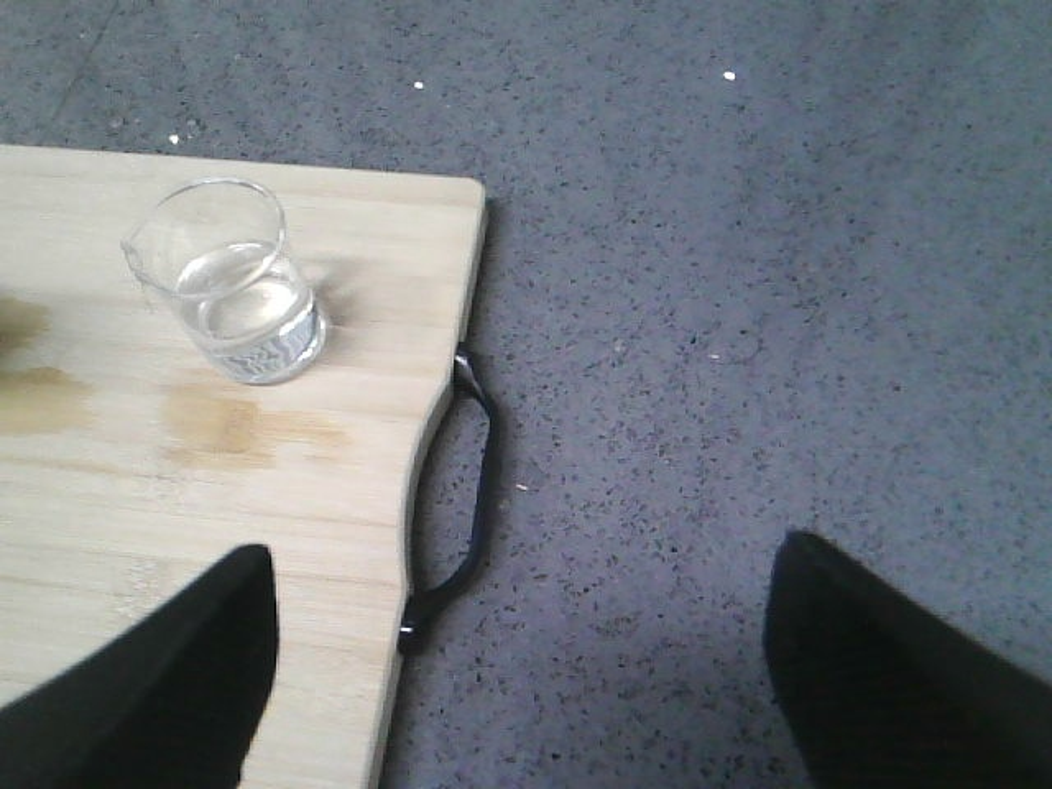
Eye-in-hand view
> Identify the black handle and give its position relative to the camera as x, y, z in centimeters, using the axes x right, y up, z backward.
[-3.4, -7.2, -25.7]
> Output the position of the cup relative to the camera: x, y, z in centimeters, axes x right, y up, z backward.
[-11.4, 3.7, -26.7]
